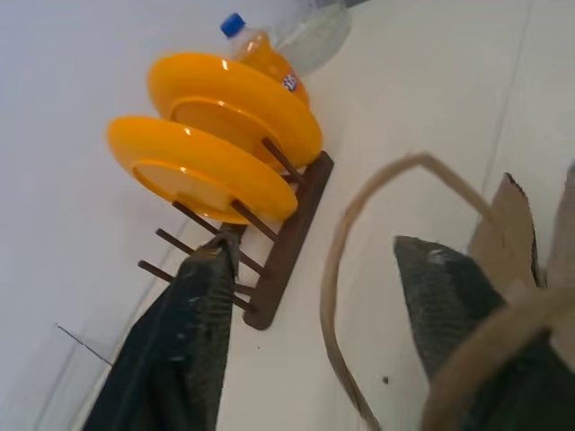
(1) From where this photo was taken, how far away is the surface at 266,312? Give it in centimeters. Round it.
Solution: 34cm.
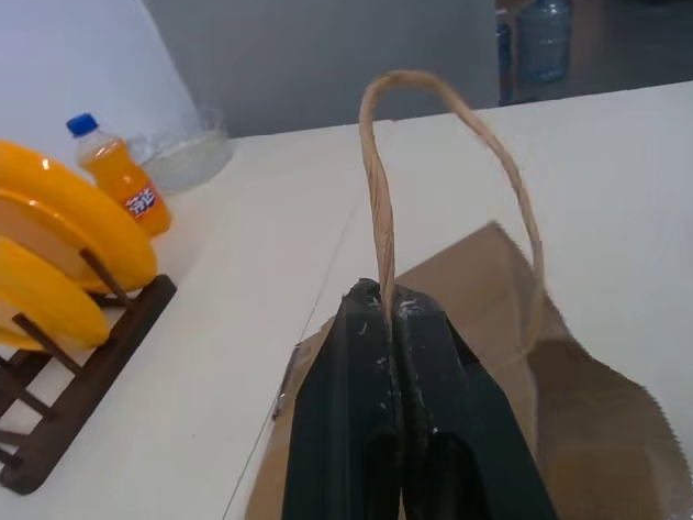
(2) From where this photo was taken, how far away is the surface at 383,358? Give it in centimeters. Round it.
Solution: 7cm.
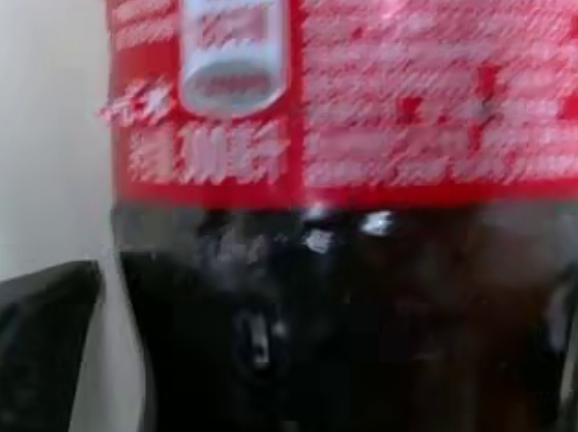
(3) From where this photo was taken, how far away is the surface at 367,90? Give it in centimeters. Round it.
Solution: 7cm.
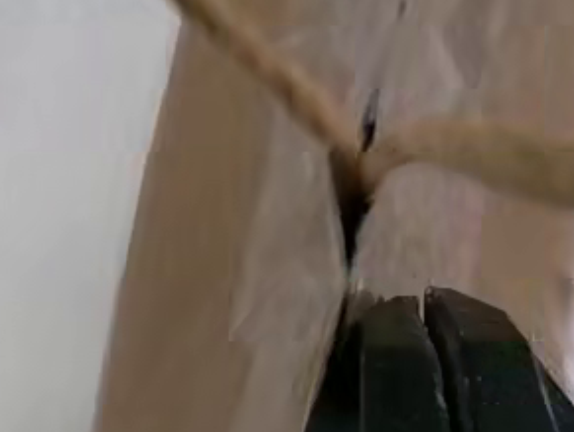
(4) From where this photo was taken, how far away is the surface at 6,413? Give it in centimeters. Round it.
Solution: 18cm.
